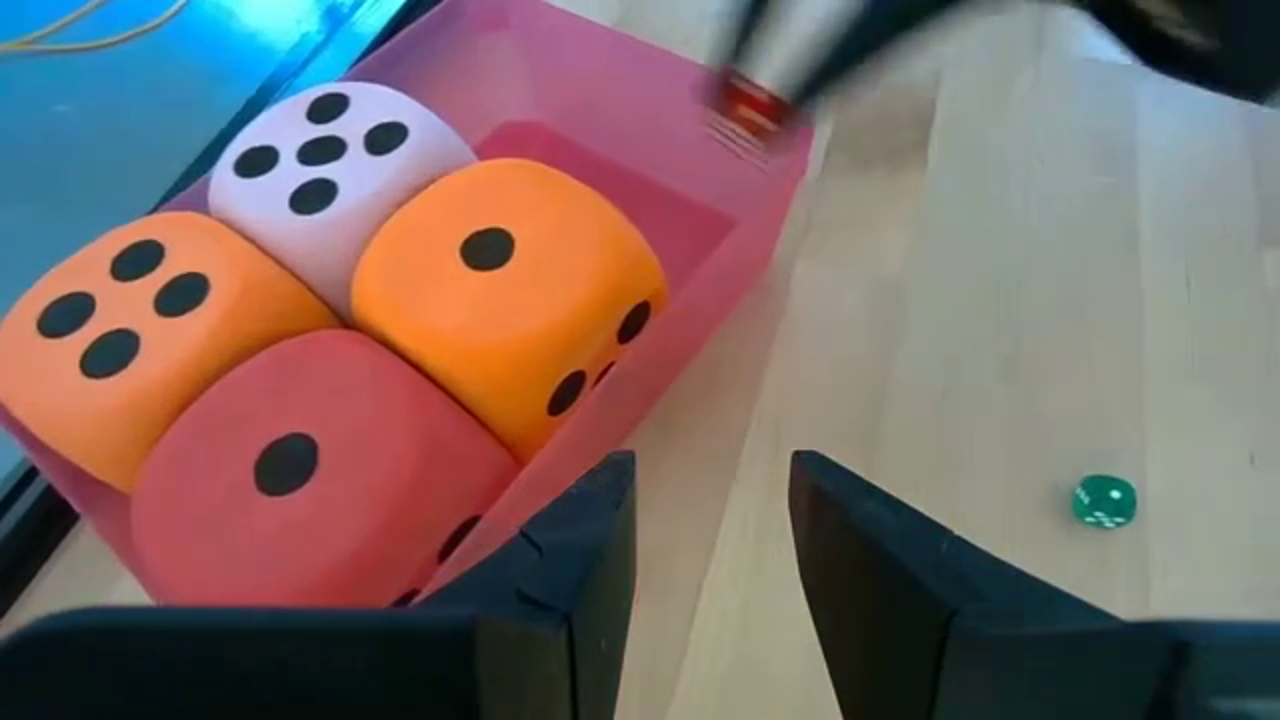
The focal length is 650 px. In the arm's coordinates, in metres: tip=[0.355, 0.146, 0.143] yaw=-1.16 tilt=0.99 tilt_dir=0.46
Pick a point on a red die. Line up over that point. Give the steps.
Red die: pixel (327, 473)
Going straight down, the gripper lands at: (707, 660)
Error right in the picture ≈ -0.093 m
Error up in the picture ≈ 0.024 m
Picture right, in the arm's axes = (cos(yaw), sin(yaw)) = (cos(-1.16), sin(-1.16)) = (0.399, -0.917)
Picture up, in the arm's axes = (-sin(yaw), cos(yaw)) = (0.917, 0.399)
Move = error right × picture right + error up × picture up = -0.093 × (0.399, -0.917) + 0.024 × (0.917, 0.399) = (-0.015, 0.095) m
Goal = tip + move = (0.355, 0.146) + (-0.015, 0.095) = (0.340, 0.241) m
Length of the move = √((-0.015)² + 0.095²) = 0.096 m
Already lined up (within 0.02 m)? 0.096 ≥ 0.02, so no
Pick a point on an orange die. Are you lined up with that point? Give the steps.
Orange die: pixel (163, 307)
Going straight down, the gripper lands at: (707, 660)
Error right in the picture ≈ -0.155 m
Error up in the picture ≈ 0.076 m
Picture right, in the arm's axes = (cos(yaw), sin(yaw)) = (cos(-1.16), sin(-1.16)) = (0.399, -0.917)
Picture up, in the arm's axes = (-sin(yaw), cos(yaw)) = (0.917, 0.399)
Move = error right × picture right + error up × picture up = -0.155 × (0.399, -0.917) + 0.076 × (0.917, 0.399) = (0.008, 0.172) m
Goal = tip + move = (0.355, 0.146) + (0.008, 0.172) = (0.363, 0.318) m
Length of the move = √(0.008² + 0.172²) = 0.172 m
Lined up (within 0.02 m)? 0.172 ≥ 0.02, so no
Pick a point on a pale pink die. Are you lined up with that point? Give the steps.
Pale pink die: pixel (341, 153)
Going straight down, the gripper lands at: (707, 660)
Error right in the picture ≈ -0.116 m
Error up in the picture ≈ 0.138 m
Picture right, in the arm's axes = (cos(yaw), sin(yaw)) = (cos(-1.16), sin(-1.16)) = (0.399, -0.917)
Picture up, in the arm's axes = (-sin(yaw), cos(yaw)) = (0.917, 0.399)
Move = error right × picture right + error up × picture up = -0.116 × (0.399, -0.917) + 0.138 × (0.917, 0.399) = (0.080, 0.161) m
Goal = tip + move = (0.355, 0.146) + (0.080, 0.161) = (0.435, 0.307) m
Length of the move = √(0.080² + 0.161²) = 0.180 m
Lined up (within 0.02 m)? 0.180 ≥ 0.02, so no
